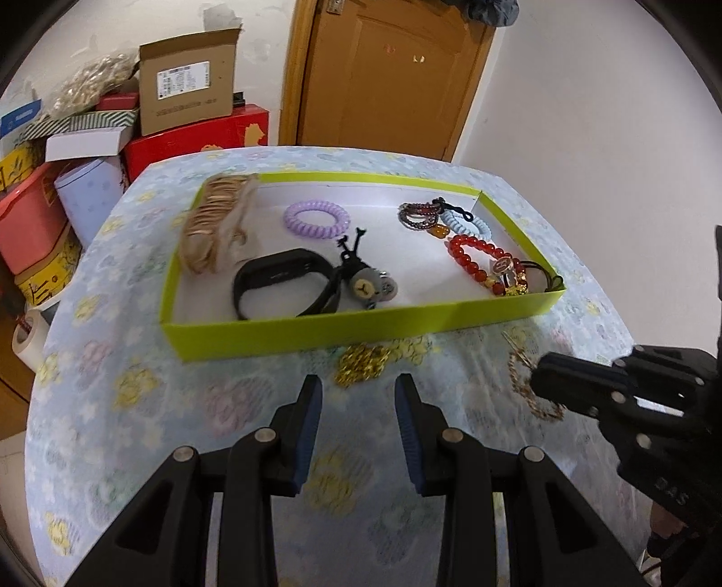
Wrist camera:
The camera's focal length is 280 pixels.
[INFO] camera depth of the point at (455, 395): 14.4 centimeters
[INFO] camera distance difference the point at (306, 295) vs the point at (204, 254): 3.7 centimeters
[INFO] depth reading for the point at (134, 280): 15.1 centimeters
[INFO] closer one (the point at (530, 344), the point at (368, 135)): the point at (530, 344)
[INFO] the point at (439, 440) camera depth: 7.5 centimeters
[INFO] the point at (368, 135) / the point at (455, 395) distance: 106.0 centimeters
